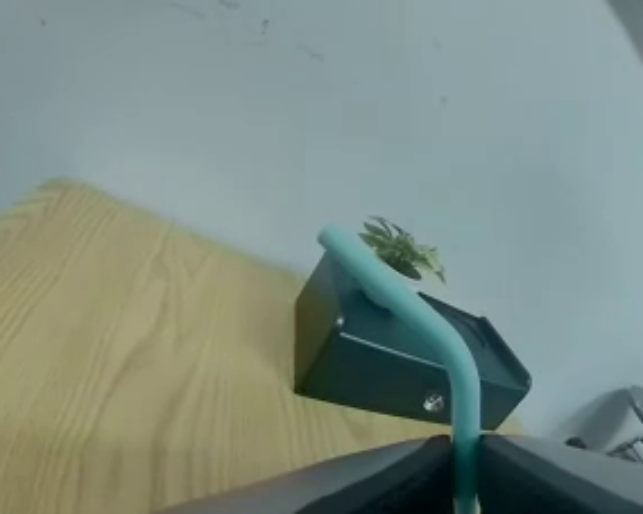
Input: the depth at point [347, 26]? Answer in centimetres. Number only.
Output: 35
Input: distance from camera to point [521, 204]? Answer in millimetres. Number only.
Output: 469
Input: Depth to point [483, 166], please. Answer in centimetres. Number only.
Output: 44
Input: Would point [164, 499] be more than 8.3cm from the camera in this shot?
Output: yes
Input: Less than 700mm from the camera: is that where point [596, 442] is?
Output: no
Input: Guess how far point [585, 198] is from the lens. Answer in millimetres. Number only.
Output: 470
